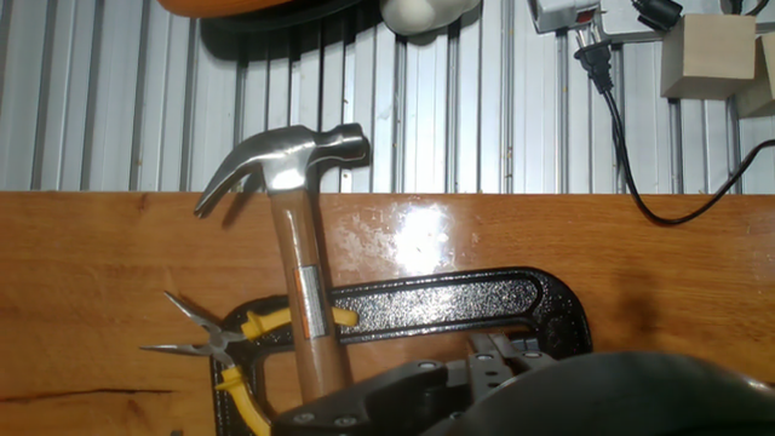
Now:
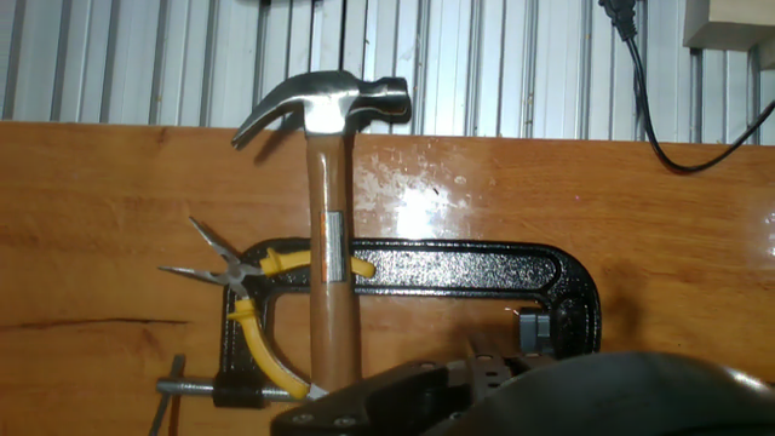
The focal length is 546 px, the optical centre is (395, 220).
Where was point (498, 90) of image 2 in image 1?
[477, 145]
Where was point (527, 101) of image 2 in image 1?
[506, 155]
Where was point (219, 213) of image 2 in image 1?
[201, 279]
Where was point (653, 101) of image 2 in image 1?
[632, 151]
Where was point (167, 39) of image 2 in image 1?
[146, 104]
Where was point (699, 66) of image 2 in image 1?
[677, 115]
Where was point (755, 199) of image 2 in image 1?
[739, 248]
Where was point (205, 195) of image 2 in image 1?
[186, 261]
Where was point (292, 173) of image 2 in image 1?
[273, 236]
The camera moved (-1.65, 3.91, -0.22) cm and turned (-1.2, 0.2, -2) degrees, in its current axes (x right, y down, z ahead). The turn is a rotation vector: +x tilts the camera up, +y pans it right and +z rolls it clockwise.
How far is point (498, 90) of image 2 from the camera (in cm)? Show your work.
In image 1: (477, 145)
Lens distortion: small
With the camera's turn undone = (477, 145) rotated by (1.2, -0.2, 2) degrees = (478, 136)
Shift in y = 136 − 90 = 46 px
Pixels from centre = 136 − 220 = -84 px
Depth = (focal length × move down − pixels from centre × move ahead) ÷ shift = (546 × 3.91 − (-84) × (-0.22)) ÷ 46 = (2134.86 − 18.48) ÷ 46 = 2116.38 ÷ 46 = 46.0 cm
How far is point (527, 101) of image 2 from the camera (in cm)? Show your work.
In image 1: (506, 155)
Lens distortion: small
With the camera's turn undone = (506, 155) rotated by (1.2, -0.2, 2) degrees = (507, 147)
Shift in y = 147 − 101 = 46 px
Pixels from centre = 147 − 220 = -73 px
Depth = (focal length × move down − pixels from centre × move ahead) ÷ shift = (546 × 3.91 − (-73) × (-0.22)) ÷ 46 = (2134.86 − 16.06) ÷ 46 = 2118.8 ÷ 46 = 46.1 cm
